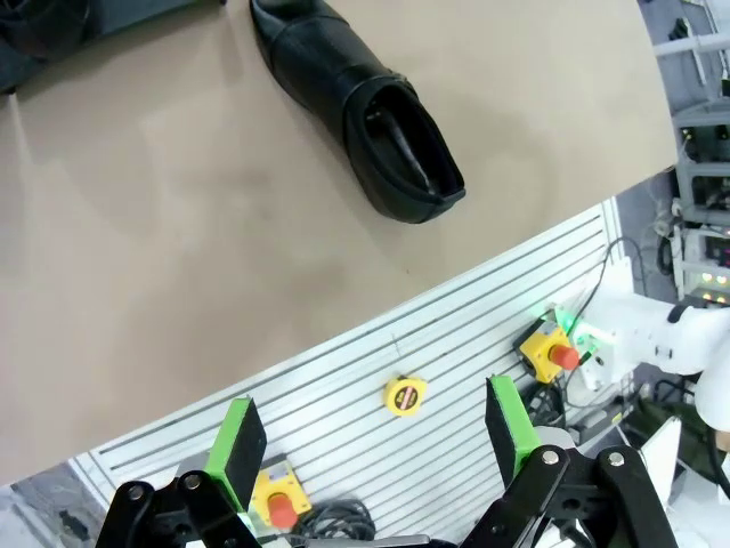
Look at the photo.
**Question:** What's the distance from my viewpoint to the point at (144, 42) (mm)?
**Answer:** ~293 millimetres

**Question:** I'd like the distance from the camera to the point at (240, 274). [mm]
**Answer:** ~391 millimetres

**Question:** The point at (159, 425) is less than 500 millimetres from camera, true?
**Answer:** yes

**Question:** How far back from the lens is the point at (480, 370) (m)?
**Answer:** ~0.663 metres

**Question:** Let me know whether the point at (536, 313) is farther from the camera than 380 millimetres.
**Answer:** yes

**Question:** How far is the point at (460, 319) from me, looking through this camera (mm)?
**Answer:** ~634 millimetres

